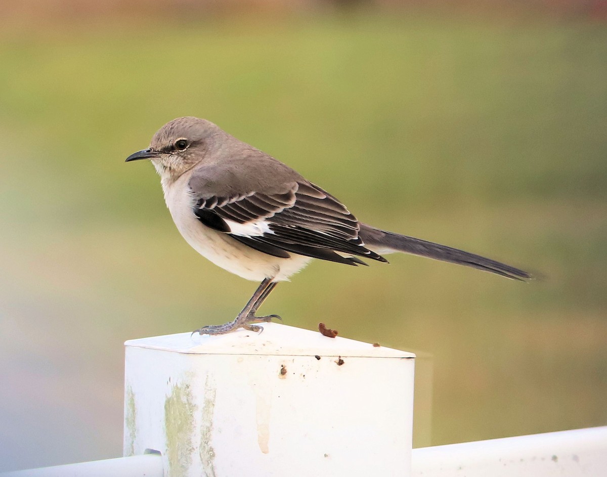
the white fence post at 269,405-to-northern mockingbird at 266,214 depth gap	7.2 inches
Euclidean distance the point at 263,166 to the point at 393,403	9.3 inches
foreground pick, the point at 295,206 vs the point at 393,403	The point at 393,403
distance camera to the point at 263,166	27.2 inches
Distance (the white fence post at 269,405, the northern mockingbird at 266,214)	8.1 inches
